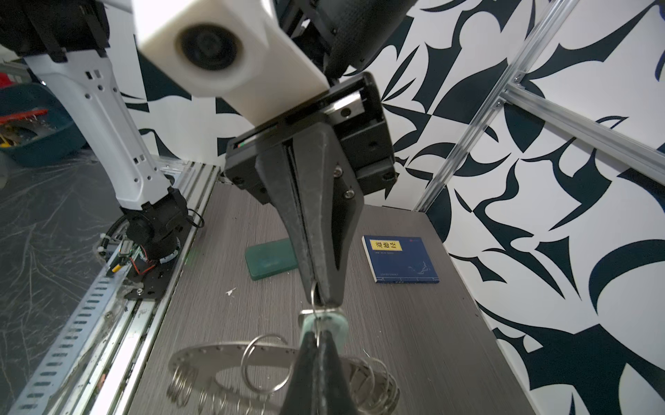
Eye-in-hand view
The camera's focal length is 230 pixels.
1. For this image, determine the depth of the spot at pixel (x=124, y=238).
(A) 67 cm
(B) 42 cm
(B) 42 cm
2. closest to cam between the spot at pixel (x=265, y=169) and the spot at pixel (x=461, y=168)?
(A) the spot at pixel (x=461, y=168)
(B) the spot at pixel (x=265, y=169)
(B) the spot at pixel (x=265, y=169)
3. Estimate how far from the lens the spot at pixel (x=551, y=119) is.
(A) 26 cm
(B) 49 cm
(B) 49 cm
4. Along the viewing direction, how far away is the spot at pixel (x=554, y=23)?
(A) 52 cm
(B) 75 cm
(A) 52 cm
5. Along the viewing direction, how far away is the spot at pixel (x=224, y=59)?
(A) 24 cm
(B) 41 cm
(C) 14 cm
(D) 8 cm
(D) 8 cm
